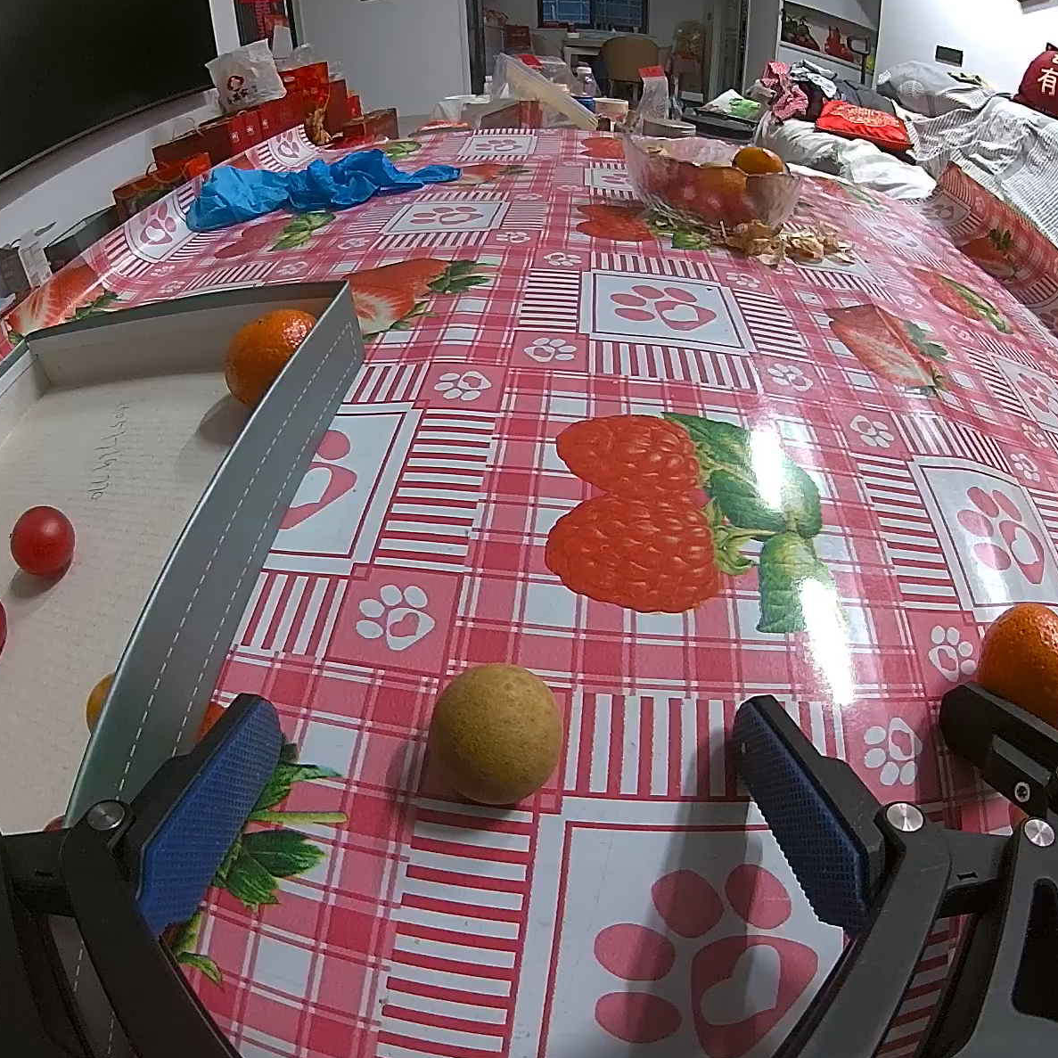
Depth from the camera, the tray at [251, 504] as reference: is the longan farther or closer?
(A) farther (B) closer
(B) closer
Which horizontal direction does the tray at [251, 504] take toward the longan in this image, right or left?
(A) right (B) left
(A) right
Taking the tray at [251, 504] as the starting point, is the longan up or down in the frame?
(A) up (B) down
(B) down
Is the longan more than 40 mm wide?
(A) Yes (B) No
(B) No
